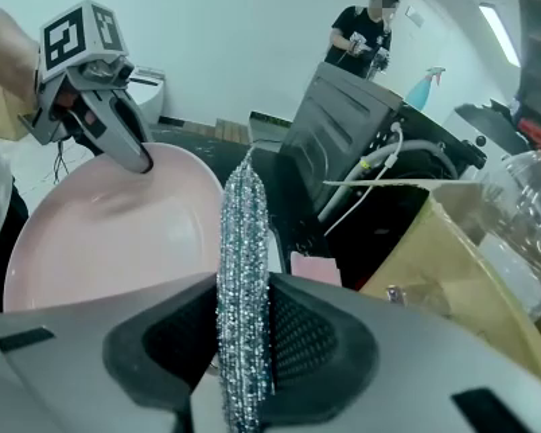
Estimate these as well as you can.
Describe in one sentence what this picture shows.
A gripper holds a sparkly silvery item upright in the foreground, while another gripper with black-and-white markers holds a round dish, with a machine, a spray bottle and a person in the background.
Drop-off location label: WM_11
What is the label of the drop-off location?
WM_11
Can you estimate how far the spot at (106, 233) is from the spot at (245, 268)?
18.8 centimetres
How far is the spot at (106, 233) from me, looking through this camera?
18.3 centimetres
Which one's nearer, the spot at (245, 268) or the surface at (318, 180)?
the spot at (245, 268)
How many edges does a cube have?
A cube has 12 edges.
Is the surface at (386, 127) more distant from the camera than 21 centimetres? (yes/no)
yes
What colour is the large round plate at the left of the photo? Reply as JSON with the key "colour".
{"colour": "pink"}
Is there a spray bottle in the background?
Yes, there is a spray bottle in the background.
